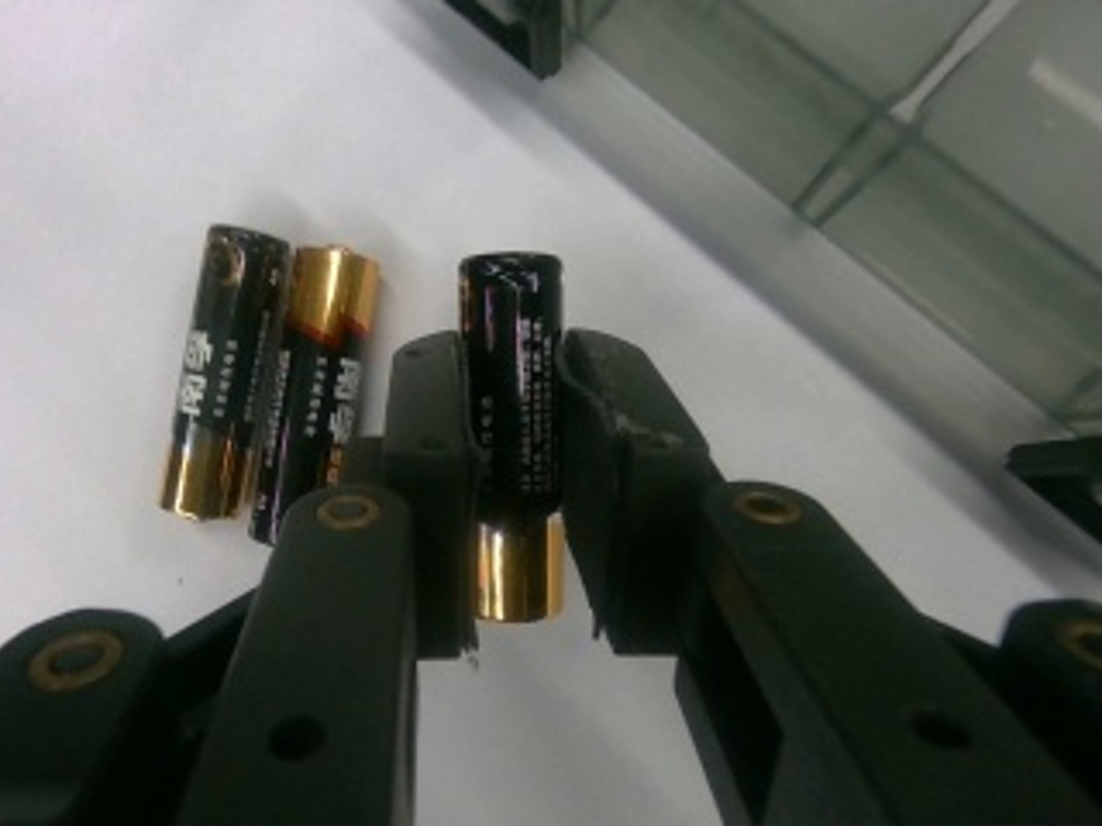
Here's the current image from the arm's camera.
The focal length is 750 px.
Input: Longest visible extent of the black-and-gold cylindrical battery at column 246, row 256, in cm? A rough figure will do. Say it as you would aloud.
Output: five centimetres
